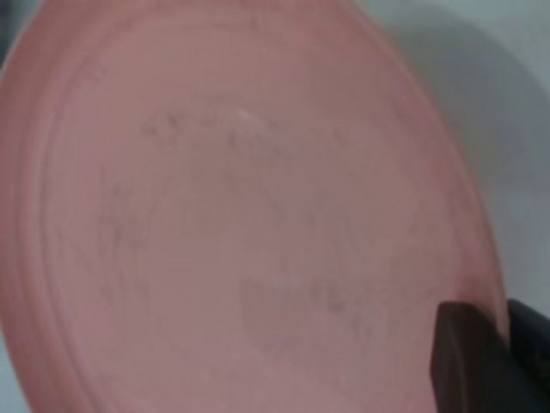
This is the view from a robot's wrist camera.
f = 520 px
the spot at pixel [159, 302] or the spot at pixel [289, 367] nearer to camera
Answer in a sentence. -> In the comparison between the spot at pixel [159, 302] and the spot at pixel [289, 367], the closer to the camera is the spot at pixel [289, 367].
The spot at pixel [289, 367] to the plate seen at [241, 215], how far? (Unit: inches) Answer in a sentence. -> Going straight from the spot at pixel [289, 367] to the plate seen at [241, 215] covers 2.0 inches.
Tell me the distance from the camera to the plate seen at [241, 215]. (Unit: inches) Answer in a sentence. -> The camera is separated from the plate seen at [241, 215] by 6.5 inches.
